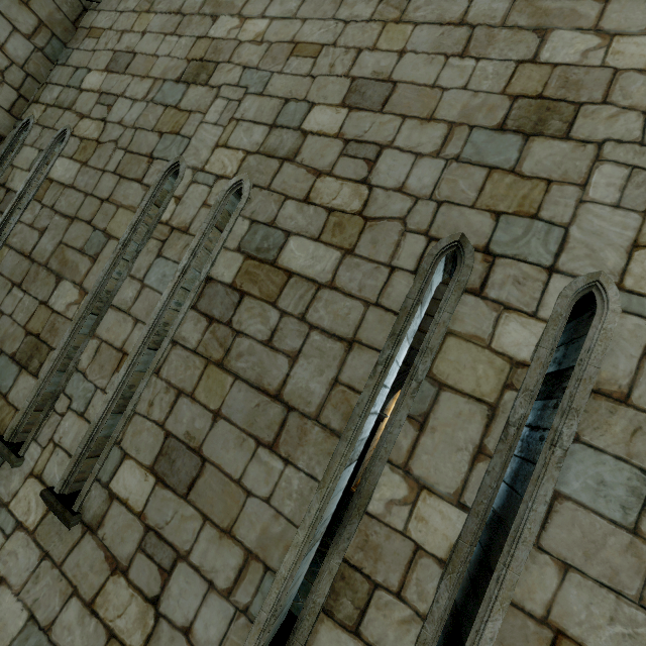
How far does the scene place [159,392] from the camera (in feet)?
9.91

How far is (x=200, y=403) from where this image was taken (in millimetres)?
2867

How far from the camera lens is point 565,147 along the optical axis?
2520 millimetres

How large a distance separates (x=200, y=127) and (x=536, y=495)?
4700 millimetres

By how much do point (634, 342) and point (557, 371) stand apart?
492mm

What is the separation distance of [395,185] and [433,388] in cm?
178

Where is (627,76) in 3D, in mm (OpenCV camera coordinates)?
(2372, -1924, 2518)

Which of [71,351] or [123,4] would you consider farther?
[123,4]

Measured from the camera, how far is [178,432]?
286cm

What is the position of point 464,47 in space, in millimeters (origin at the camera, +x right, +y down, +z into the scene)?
(1332, -2583, 3033)

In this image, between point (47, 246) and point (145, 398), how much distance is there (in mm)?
2601

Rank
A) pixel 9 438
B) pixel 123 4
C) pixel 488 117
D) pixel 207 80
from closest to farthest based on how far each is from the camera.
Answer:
pixel 488 117, pixel 9 438, pixel 207 80, pixel 123 4

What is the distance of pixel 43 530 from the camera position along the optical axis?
2.95m

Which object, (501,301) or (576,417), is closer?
(576,417)

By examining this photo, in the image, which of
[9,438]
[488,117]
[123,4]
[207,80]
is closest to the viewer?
[488,117]

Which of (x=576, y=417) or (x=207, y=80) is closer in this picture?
(x=576, y=417)

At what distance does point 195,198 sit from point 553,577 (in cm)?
429

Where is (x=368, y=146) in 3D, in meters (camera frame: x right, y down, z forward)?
(0.43, -1.66, 3.04)

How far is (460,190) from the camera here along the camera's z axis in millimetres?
2678

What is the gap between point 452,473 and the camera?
2186 mm

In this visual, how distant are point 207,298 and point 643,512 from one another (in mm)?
3505

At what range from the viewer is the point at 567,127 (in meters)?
2.56

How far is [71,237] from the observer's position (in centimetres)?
394
